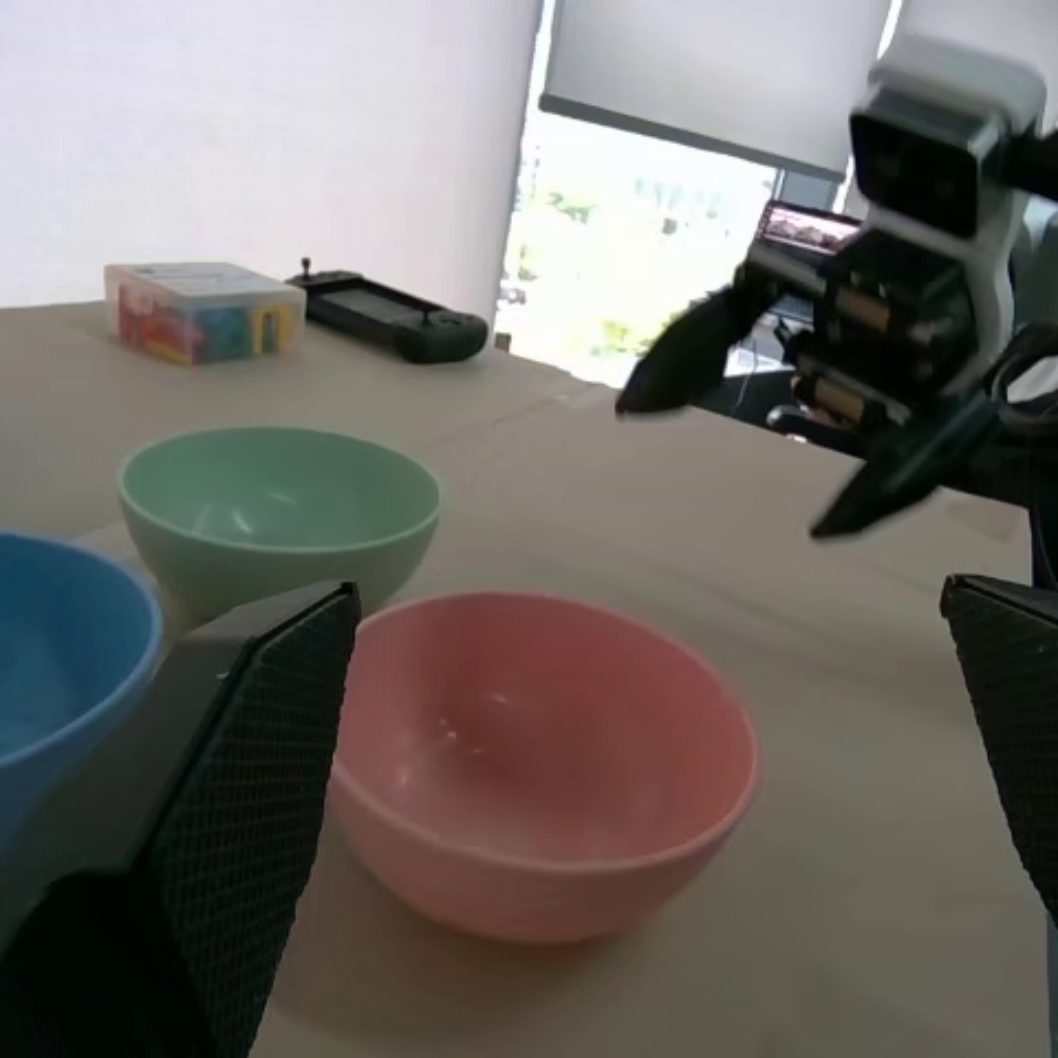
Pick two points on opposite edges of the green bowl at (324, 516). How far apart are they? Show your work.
Actual span ~ 12.5 cm
Edges: (128, 527), (438, 510)
Span in pixels = sqrt((438 - 128)**2 + (527 - 510)**2) = 310 px
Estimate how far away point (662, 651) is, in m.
0.295
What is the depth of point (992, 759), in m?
0.093
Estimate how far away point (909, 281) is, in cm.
26.8
